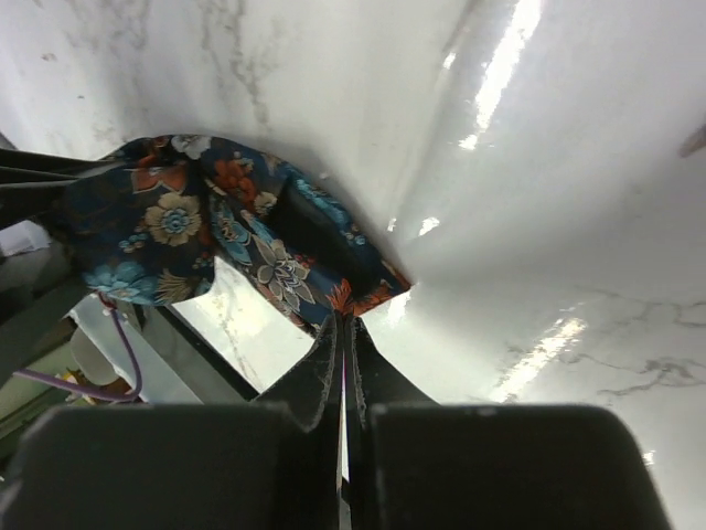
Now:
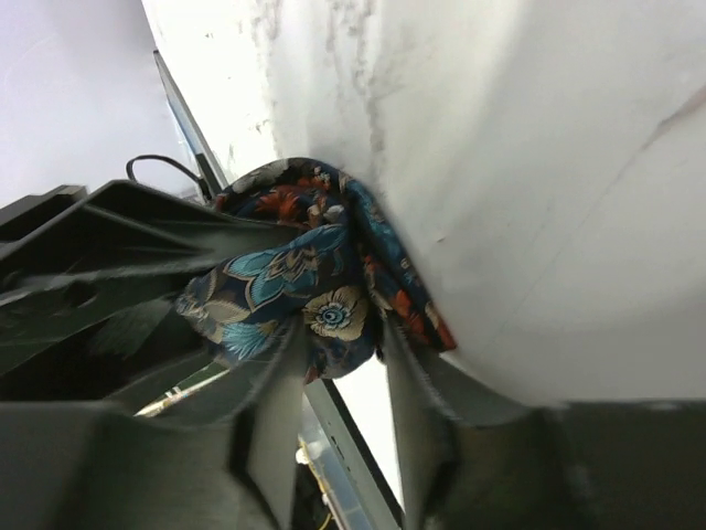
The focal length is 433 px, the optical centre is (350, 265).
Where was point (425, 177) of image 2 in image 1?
[307, 132]
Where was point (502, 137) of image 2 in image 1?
[359, 85]
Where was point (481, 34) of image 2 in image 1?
[333, 18]
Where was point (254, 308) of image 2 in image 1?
moved
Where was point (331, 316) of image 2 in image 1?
moved
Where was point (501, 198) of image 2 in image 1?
[366, 129]
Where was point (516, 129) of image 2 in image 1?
[368, 77]
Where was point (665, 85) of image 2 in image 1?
[442, 32]
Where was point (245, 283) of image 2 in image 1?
moved
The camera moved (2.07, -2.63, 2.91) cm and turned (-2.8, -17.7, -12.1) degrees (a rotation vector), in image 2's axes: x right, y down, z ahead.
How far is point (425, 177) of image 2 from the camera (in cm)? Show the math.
Match in image 1: (307, 132)
Lens distortion: small
Without the rotation = (307, 132) rotated by (2.8, 17.7, 12.1) degrees = (475, 113)
Disparity in y = 113 − 177 = -64 px
Pixels from centre = 113 − 265 = -152 px
Depth = (focal length × move down − pixels from centre × move ahead) / disparity = (433 × (-2.63) − (-152) × 2.91) / (-64) = (-1138.79 − (-442.32)) / (-64) = -696.47 / (-64) = 10.9 cm
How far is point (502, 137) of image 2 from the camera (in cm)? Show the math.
Match in image 1: (359, 85)
Lens distortion: small
Without the rotation = (359, 85) rotated by (2.8, 17.7, 12.1) degrees = (544, 67)
Disparity in y = 67 − 137 = -70 px
Pixels from centre = 67 − 265 = -198 px
Depth = (focal length × move down − pixels from centre × move ahead) / disparity = (433 × (-2.63) − (-198) × 2.91) / (-70) = (-1138.79 − (-576.18)) / (-70) = -562.61 / (-70) = 8.0 cm
